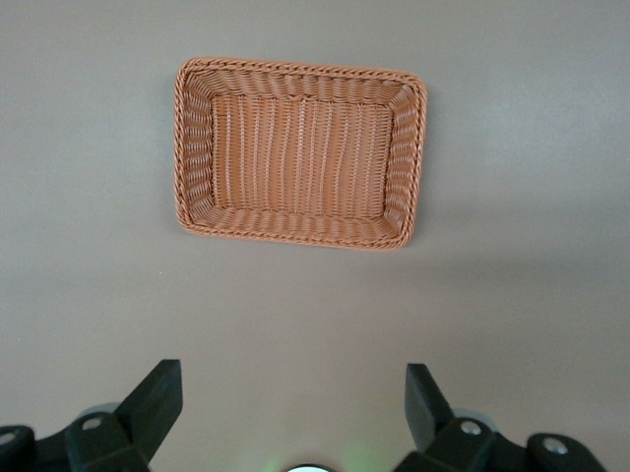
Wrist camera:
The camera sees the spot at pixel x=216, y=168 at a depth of 59.6 centimetres.
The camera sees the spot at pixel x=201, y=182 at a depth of 58.3 centimetres.
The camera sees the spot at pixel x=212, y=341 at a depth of 65.4 centimetres.
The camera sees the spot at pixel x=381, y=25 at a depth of 55.1 centimetres.
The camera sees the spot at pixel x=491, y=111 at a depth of 56.7 centimetres.
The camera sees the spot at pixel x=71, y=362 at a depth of 67.2 centimetres.
